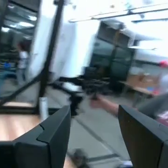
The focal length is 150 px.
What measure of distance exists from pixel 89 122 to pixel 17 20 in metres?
2.83

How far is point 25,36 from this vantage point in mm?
3462

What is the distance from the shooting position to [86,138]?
105.72 inches

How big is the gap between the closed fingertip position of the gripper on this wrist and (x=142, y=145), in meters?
0.04

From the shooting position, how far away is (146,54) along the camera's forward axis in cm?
477.9

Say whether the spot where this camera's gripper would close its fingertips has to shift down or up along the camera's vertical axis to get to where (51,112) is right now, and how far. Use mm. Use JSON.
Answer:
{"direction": "down", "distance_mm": 152}

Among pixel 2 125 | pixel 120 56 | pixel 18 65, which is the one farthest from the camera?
pixel 120 56

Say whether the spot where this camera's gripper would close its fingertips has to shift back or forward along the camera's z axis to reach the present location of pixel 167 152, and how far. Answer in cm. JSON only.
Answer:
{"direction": "back", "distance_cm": 5.4}

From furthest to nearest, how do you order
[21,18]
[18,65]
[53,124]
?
1. [21,18]
2. [18,65]
3. [53,124]

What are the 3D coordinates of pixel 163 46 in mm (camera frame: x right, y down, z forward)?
(2301, -1094, 4452)

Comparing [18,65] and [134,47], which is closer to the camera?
[18,65]

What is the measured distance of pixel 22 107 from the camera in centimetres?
86.1

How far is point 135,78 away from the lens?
196.31 inches

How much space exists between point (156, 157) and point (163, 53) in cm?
503.1

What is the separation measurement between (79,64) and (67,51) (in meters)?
0.52

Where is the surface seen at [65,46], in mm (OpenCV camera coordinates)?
(-562, -1107, 4457)

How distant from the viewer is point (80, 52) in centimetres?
433.6

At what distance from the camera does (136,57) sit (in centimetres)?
497.3

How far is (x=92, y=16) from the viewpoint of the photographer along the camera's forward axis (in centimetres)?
369.5

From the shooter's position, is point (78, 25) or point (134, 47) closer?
point (78, 25)

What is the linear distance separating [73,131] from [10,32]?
2.54m

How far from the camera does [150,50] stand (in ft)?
15.35

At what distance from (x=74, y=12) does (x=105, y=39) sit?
1477mm

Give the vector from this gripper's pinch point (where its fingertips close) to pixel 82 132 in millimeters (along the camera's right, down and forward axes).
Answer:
(-32, 904, 2770)

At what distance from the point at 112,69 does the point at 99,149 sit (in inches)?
128.63

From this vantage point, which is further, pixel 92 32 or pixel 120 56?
pixel 120 56

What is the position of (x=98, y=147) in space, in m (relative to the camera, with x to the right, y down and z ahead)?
(0.231, 1.047, 2.471)
